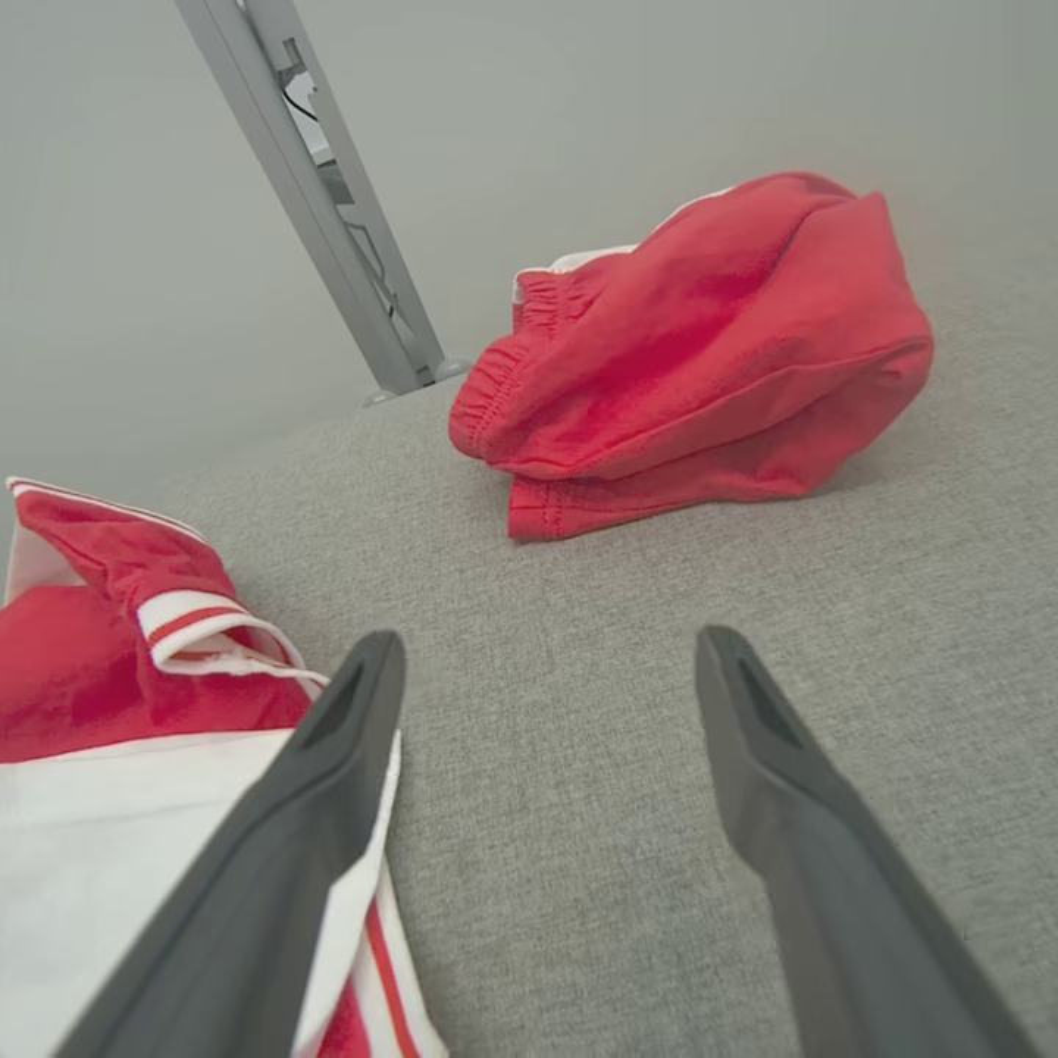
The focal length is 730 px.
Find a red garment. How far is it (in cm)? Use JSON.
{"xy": [713, 357], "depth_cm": 19.9}
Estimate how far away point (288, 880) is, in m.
0.067
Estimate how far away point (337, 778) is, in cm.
7.6
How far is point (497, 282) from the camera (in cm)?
61.6
